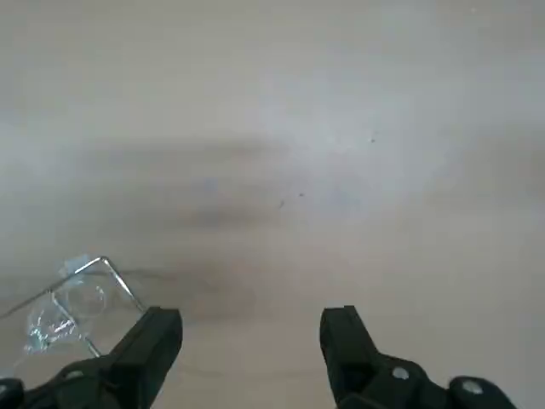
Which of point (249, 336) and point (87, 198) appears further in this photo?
point (249, 336)

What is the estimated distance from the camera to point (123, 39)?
477mm

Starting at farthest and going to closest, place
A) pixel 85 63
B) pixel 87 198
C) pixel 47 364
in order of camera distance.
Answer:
pixel 47 364 > pixel 87 198 > pixel 85 63

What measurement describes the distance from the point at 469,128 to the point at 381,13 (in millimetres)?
222

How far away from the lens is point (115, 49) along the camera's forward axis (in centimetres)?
47.9

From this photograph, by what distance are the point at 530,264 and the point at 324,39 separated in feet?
1.666

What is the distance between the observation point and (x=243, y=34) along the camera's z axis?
480 mm

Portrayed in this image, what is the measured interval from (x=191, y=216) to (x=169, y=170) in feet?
0.257

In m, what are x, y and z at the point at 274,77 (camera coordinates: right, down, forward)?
(-0.001, -0.195, 0.493)

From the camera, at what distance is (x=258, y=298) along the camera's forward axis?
1.828 feet

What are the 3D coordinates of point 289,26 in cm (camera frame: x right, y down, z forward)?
(2.0, -26.6, 48.0)

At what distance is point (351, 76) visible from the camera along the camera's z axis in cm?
49.5

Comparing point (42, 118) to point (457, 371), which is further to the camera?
point (457, 371)

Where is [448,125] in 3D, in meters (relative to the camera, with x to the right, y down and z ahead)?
(0.271, -0.129, 0.511)

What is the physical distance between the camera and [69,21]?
0.470 meters

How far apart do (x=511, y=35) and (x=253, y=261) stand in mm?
523

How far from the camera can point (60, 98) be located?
489 mm

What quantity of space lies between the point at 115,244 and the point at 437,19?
0.606 metres

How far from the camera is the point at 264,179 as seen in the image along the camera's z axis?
0.521m

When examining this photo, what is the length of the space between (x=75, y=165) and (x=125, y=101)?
128mm

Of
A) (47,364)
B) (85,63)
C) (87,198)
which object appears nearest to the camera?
(85,63)

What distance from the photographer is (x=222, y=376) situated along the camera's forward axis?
582mm
